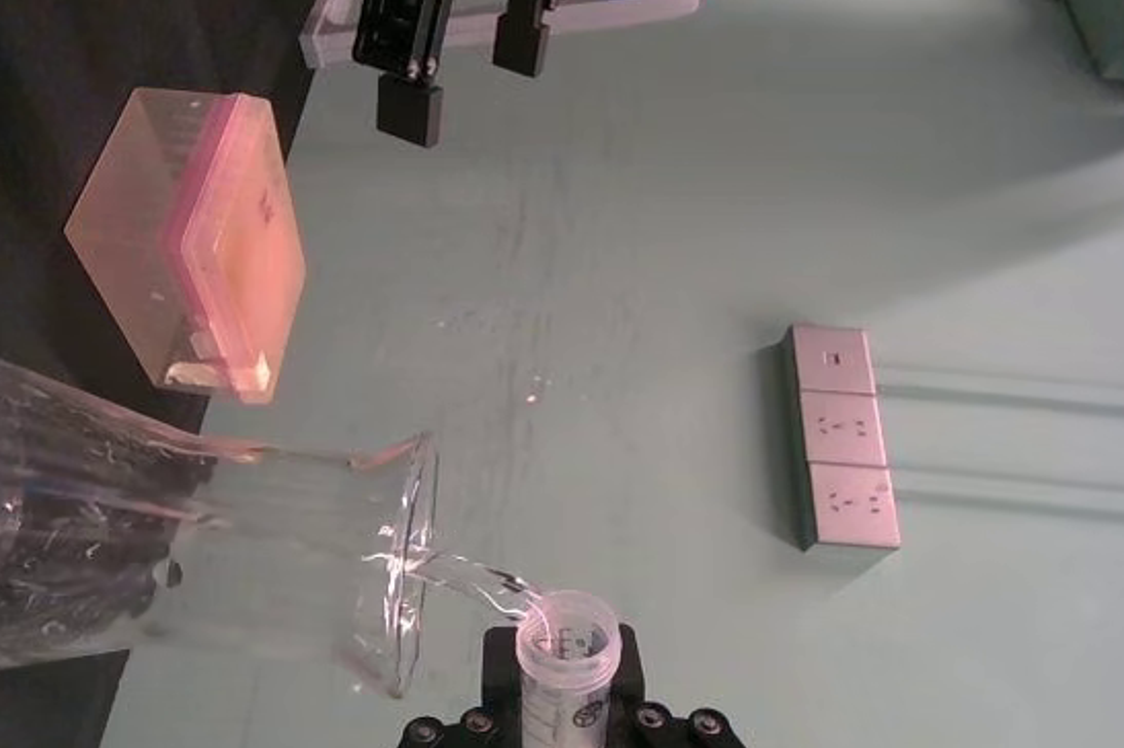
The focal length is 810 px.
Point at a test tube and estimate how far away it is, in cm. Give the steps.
Location: (570, 642)
Edge pixels: (522, 702), (607, 702)
Apparent span = 607 - 522 = 85 px
Physical span: about 1.5 cm
Depth = focal length * physical span / apparent span = 810 * 1.5 / 85 = 14.3 cm
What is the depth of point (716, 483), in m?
0.849
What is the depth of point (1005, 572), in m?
0.828
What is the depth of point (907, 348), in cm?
95.6
